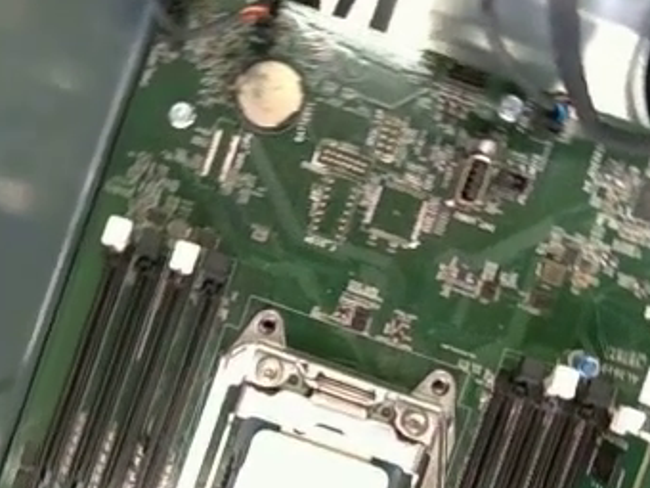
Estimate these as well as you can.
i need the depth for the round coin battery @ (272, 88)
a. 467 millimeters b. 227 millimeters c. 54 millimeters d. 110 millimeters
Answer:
b.
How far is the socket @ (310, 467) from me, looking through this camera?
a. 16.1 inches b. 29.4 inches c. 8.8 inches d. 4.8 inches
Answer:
c.
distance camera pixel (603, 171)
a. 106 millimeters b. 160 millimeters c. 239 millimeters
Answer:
c.
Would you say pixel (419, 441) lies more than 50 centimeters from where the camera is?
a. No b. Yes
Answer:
a.
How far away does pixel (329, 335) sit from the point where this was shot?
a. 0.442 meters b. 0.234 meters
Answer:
b.
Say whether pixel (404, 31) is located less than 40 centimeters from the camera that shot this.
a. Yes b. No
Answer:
a.
